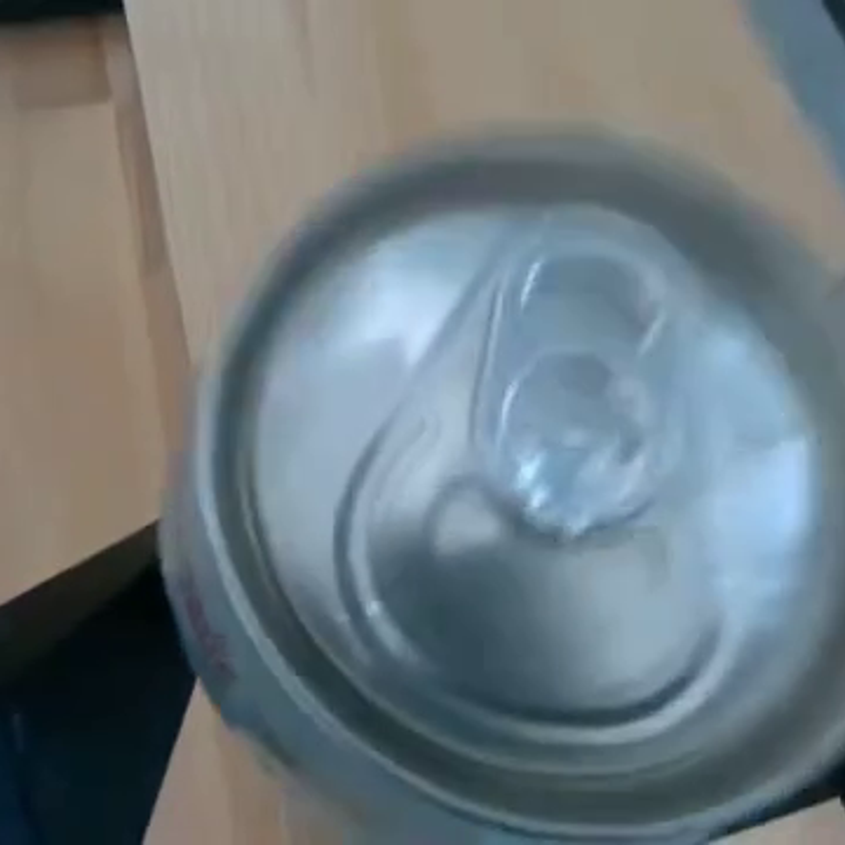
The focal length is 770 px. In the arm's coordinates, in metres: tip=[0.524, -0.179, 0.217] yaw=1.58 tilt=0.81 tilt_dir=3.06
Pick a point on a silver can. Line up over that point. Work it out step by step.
Silver can: pixel (562, 470)
Going straight down, the gripper lands at: (481, 551)
Error right in the image ≈ 0.001 m
Error up in the image ≈ -0.003 m
Image right, in the arm's axes = (cos(yaw), sin(yaw)) = (cos(1.58), sin(1.58)) = (-0.009, 1.000)
Image up, in the arm's axes = (-sin(yaw), cos(yaw)) = (-1.000, -0.009)
Move = error right * image right + error up * image up = 0.001 * (-0.009, 1.000) + (-0.003) * (-1.000, -0.009) = (0.003, 0.001) m
New position = tip + move = (0.524, -0.179) + (0.003, 0.001) = (0.527, -0.178) m
Length of the move = sqrt(0.003^2 + 0.001^2) = 0.003 m
Lined up before moving (within 0.02 m)? 0.003 < 0.02, so yes
